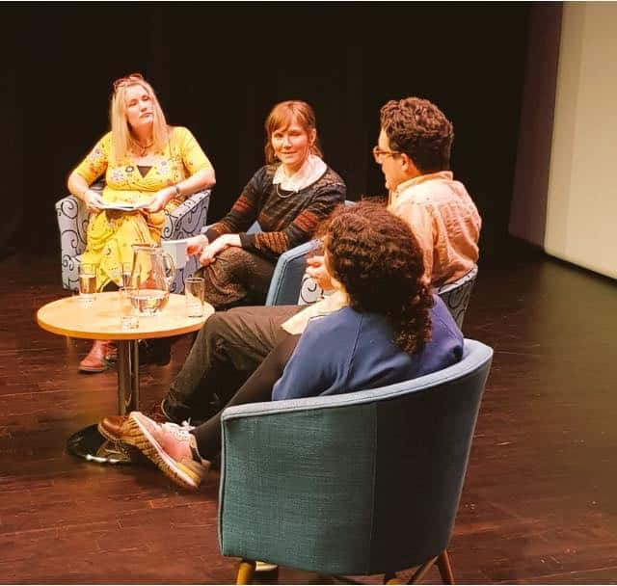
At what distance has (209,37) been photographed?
740 cm

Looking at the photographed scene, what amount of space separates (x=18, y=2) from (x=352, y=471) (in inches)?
225

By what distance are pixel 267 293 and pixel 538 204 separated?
3816 millimetres

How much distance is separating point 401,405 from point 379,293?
27cm

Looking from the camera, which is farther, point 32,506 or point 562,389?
point 562,389

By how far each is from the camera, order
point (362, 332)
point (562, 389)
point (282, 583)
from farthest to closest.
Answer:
point (562, 389) → point (282, 583) → point (362, 332)

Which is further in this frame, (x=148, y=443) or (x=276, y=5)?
(x=276, y=5)

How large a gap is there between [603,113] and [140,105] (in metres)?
3.25

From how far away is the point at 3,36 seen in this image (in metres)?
7.01

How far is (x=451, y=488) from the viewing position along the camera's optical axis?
241 centimetres

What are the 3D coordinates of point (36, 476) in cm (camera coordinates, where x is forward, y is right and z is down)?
(358, -91, 61)

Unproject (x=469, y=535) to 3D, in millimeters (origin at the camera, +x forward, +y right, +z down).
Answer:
(3209, 484, 727)

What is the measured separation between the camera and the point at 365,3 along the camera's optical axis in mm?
7238

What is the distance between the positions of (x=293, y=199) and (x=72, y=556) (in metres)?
1.82

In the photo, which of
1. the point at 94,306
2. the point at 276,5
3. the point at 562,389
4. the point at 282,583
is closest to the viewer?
the point at 282,583

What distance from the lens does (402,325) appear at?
236 centimetres

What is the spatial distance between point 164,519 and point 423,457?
124 centimetres

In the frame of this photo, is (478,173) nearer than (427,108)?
No

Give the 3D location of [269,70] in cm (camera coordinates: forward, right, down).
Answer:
(741, -27, -154)

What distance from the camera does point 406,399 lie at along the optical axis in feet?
7.29

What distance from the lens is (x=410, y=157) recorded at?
3.31 m

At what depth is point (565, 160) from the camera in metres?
7.25

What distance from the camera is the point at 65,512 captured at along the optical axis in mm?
3311
